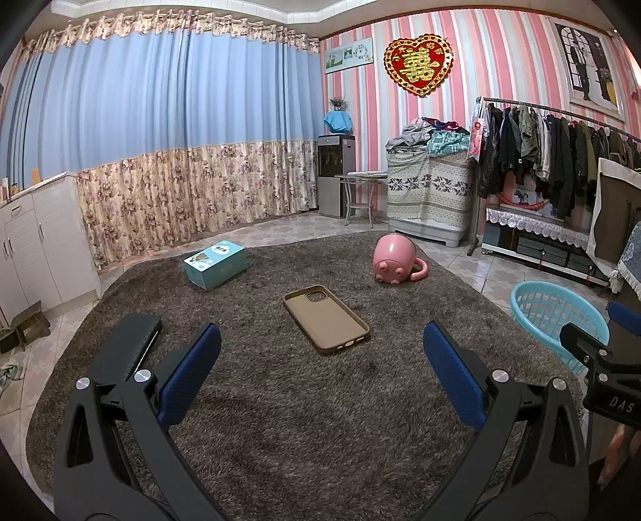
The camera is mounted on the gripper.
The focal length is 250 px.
the spot at [251, 267] or the spot at [185, 91] nearer camera: The spot at [251, 267]
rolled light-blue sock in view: False
the teal box depth value: 42 centimeters
camera depth of the spot at [293, 83]: 253 centimeters
